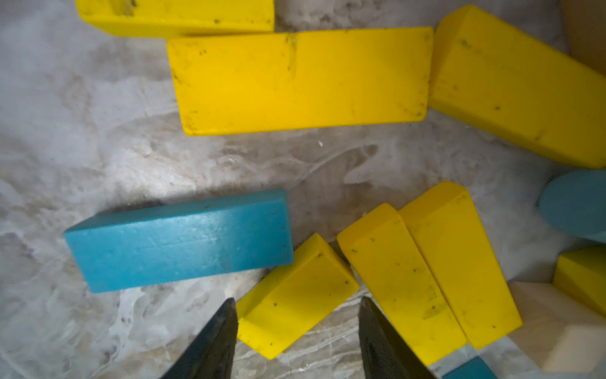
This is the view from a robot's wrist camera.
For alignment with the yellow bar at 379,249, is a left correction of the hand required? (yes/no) no
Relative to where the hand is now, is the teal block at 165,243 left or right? left
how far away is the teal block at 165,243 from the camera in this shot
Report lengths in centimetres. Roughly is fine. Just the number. 9
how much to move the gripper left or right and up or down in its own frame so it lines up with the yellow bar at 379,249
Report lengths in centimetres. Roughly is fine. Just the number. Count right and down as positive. 4, -2
